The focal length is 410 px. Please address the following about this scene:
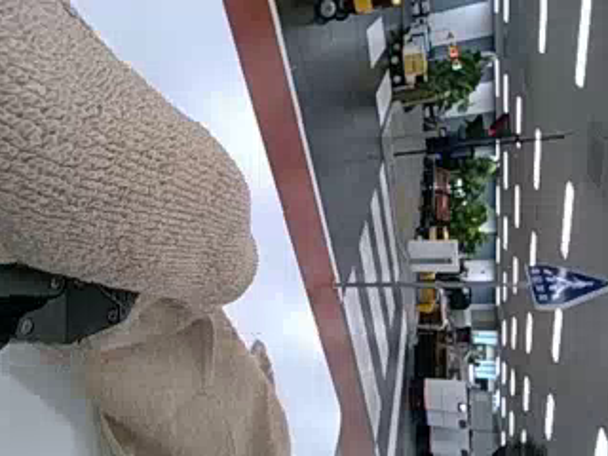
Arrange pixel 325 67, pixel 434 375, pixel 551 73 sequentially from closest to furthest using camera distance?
pixel 325 67
pixel 551 73
pixel 434 375

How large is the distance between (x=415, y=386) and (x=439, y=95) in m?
5.79

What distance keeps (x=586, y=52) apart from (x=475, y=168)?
6650 millimetres

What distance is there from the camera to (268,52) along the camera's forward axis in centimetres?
261.8

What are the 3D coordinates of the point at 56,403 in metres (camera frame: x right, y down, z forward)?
(-0.163, 0.115, 0.263)

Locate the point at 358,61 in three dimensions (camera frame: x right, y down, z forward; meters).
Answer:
(0.696, -2.152, 5.318)

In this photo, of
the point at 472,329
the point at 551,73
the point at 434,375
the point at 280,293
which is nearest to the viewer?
the point at 280,293

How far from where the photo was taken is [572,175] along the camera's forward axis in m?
6.08

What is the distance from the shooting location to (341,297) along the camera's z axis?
153.01 inches

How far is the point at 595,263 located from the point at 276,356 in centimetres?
607.2

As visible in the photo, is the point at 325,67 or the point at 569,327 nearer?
the point at 325,67

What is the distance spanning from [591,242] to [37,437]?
21.333ft

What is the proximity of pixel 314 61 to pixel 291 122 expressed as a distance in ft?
3.14

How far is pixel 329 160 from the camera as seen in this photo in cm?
379.7

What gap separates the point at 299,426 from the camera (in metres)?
0.62

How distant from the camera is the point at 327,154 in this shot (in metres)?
3.77

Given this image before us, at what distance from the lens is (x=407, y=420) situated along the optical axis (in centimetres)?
730.0

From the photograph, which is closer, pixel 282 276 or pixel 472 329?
pixel 282 276

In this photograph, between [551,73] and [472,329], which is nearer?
[551,73]

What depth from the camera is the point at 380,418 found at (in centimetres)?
529.1

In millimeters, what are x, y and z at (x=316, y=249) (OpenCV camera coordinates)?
(95, 173, 3289)

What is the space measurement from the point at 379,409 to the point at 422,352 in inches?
155.63

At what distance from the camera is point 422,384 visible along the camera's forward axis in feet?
26.66
